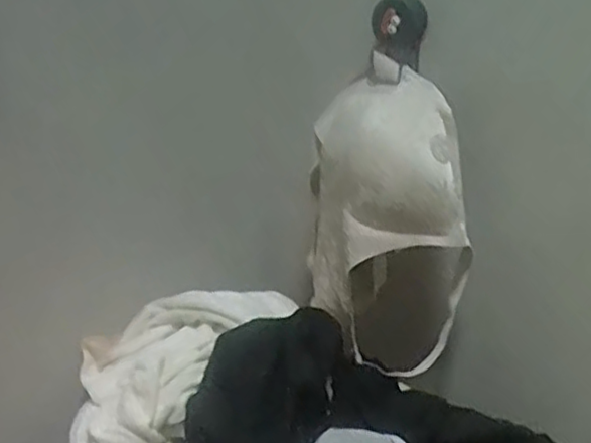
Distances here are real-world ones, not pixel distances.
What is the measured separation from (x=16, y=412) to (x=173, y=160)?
39.9 cm

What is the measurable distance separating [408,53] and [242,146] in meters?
0.301

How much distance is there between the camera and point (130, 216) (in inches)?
37.12

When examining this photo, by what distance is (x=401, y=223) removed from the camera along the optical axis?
757mm

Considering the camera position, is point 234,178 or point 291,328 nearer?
point 291,328

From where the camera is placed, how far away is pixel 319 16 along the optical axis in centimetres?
92.7

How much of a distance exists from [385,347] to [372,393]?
0.056 m

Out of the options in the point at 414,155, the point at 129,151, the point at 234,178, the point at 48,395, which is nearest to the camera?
the point at 414,155

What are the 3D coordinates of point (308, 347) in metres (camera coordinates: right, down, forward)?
(0.015, 0.146, 0.813)

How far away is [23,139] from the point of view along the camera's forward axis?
61.7cm

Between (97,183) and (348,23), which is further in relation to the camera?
(348,23)

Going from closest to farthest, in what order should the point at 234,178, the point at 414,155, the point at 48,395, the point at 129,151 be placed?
the point at 414,155 < the point at 129,151 < the point at 48,395 < the point at 234,178

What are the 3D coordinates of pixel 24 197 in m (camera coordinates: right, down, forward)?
(-0.296, -0.026, 0.751)

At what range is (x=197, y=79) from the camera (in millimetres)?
800

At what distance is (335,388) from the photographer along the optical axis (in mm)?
813

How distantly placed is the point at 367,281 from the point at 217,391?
22.7 cm

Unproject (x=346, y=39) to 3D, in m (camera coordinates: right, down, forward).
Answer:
(0.072, -0.254, 0.985)

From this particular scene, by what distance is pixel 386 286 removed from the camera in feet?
2.793

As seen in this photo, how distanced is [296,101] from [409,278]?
12.47 inches

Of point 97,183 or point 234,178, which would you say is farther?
point 234,178

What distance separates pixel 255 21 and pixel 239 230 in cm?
40.2

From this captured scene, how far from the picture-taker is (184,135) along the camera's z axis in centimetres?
87.7

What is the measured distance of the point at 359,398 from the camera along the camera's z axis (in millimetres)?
832
